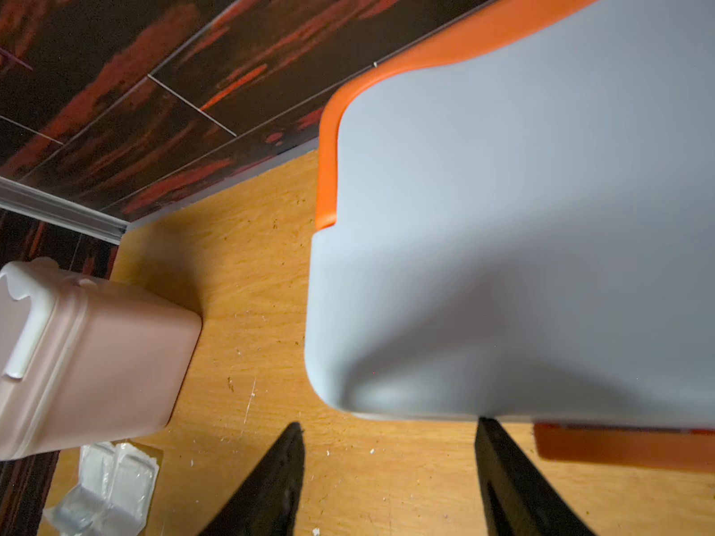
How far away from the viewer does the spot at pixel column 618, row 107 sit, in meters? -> The spot at pixel column 618, row 107 lies at roughly 0.083 m from the camera.
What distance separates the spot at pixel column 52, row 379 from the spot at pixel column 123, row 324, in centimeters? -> The spot at pixel column 123, row 324 lies at a distance from the spot at pixel column 52, row 379 of about 6.6 cm.
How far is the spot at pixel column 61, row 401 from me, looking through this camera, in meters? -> From the viewpoint of this photo, the spot at pixel column 61, row 401 is 0.324 m away.
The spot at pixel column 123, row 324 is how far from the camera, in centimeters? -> From the viewpoint of this photo, the spot at pixel column 123, row 324 is 35.4 cm away.
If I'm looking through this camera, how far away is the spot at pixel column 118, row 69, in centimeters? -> The estimated depth of the spot at pixel column 118, row 69 from the camera is 35.7 cm.
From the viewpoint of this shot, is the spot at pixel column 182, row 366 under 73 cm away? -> Yes.
